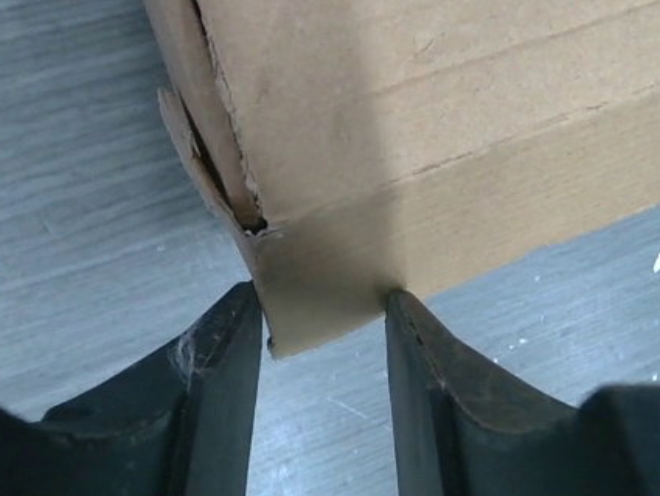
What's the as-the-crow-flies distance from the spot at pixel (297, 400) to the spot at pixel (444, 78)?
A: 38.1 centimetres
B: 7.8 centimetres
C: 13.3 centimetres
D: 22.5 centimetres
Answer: C
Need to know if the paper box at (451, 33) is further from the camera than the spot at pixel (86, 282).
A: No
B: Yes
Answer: A
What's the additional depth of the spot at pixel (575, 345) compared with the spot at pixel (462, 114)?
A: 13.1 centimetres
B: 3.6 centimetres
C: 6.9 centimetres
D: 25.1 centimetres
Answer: A
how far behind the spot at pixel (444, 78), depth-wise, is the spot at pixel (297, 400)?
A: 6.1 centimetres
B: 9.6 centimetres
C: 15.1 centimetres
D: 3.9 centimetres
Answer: B
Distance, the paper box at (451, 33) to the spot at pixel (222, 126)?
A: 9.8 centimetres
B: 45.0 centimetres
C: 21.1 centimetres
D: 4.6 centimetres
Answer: D
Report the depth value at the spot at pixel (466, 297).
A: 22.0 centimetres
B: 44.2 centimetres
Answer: A
